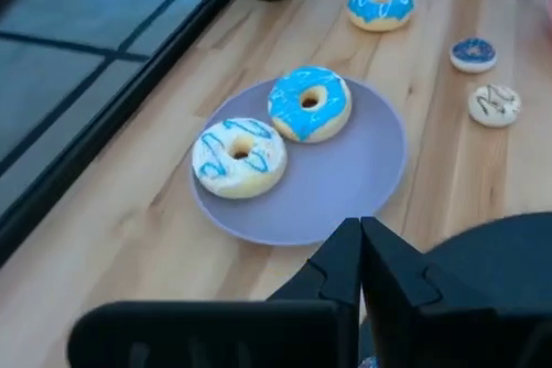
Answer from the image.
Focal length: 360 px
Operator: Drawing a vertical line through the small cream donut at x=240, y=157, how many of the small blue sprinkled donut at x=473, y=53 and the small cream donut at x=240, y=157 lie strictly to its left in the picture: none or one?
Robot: none
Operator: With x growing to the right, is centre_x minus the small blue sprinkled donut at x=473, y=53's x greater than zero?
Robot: no
